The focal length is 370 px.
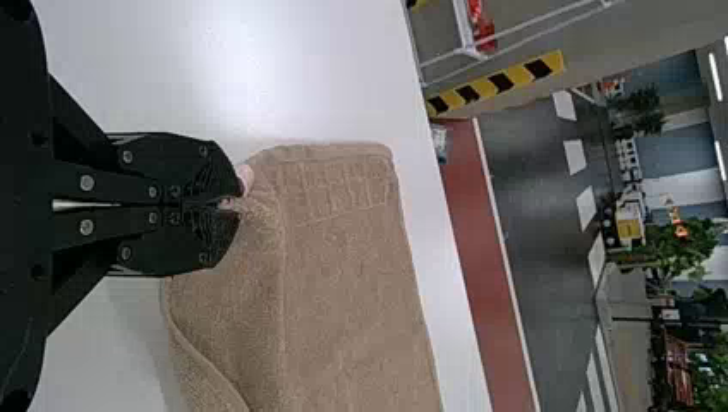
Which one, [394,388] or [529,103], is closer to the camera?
[394,388]

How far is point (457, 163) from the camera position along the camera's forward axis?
259.3 centimetres

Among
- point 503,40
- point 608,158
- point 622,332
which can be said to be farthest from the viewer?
point 608,158

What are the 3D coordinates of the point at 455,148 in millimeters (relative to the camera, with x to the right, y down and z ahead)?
(641, -391, 2603)

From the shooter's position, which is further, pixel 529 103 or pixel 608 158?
pixel 608 158

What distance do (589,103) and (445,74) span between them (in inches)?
368.94

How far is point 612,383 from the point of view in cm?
546.3

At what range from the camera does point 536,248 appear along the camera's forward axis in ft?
12.502

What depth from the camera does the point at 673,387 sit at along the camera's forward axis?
27.556 ft

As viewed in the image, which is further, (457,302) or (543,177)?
(543,177)

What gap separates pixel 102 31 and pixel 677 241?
30.958ft

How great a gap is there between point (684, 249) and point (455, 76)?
24.937ft

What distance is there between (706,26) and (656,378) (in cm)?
1042.1

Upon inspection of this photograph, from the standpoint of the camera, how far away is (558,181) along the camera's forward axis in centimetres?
519.3

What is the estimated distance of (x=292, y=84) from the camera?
369mm

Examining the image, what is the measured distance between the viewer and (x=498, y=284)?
111.34 inches

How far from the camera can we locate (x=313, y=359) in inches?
12.77

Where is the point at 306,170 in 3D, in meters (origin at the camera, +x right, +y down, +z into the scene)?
(-0.054, -0.032, 0.351)

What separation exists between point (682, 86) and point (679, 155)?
214.4 cm

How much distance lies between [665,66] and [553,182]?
10231mm

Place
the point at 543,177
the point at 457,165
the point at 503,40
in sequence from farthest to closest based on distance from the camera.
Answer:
1. the point at 543,177
2. the point at 457,165
3. the point at 503,40

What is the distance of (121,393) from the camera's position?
23.0 cm

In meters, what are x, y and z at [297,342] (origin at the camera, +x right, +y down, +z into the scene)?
(-0.056, 0.117, 0.315)
